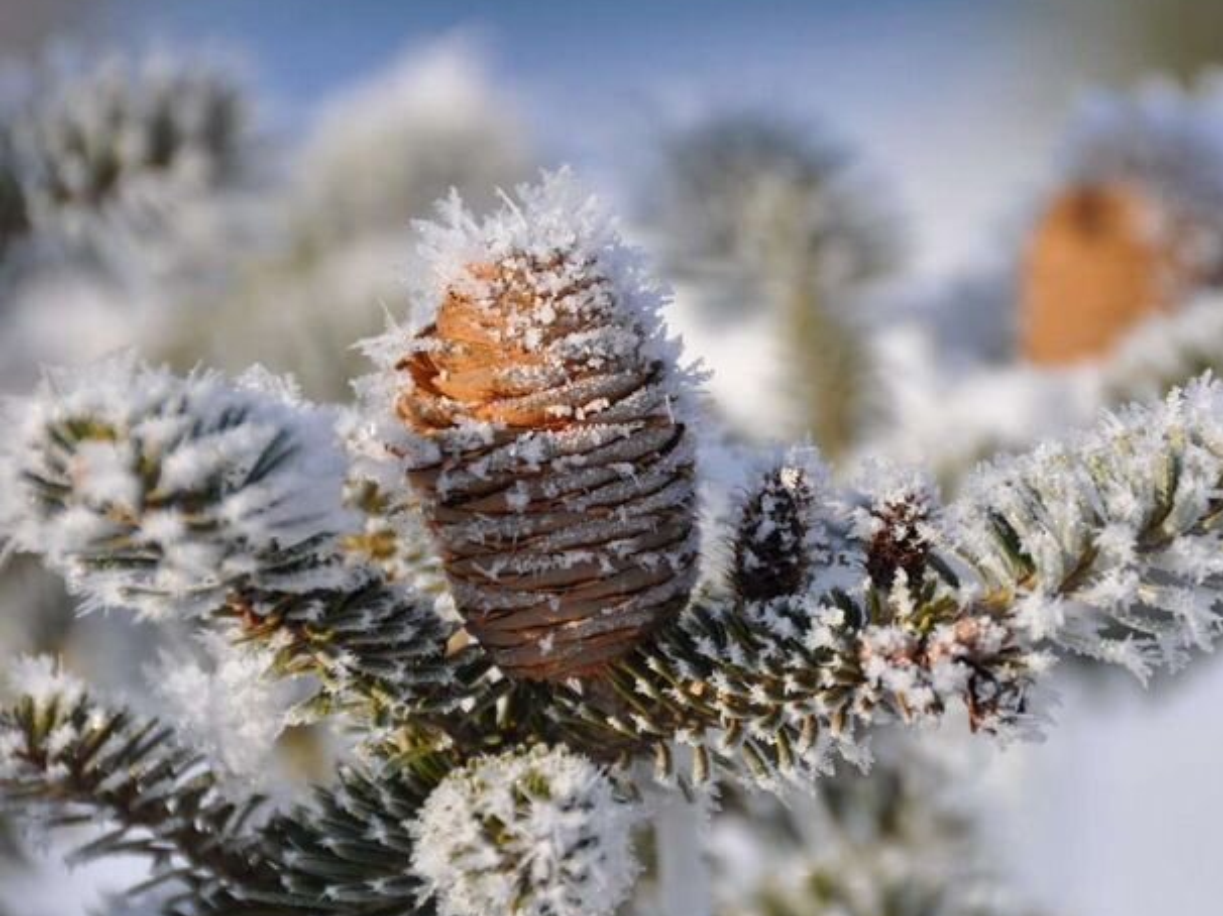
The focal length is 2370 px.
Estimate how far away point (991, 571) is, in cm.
30.6
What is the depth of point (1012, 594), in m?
0.301
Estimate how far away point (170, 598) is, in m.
0.294
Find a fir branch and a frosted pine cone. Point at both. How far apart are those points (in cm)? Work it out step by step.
Fir branch: at (997, 600), depth ≈ 30.1 cm
Frosted pine cone: at (547, 436), depth ≈ 31.0 cm
Gap in the image plane ≈ 6.1 cm
Depth gap = 31.0 - 30.1 = 0.9 cm
Total distance = √(gap in the image plane² + depth gap²) = √(6.1² + 0.9²) = 6.2 cm
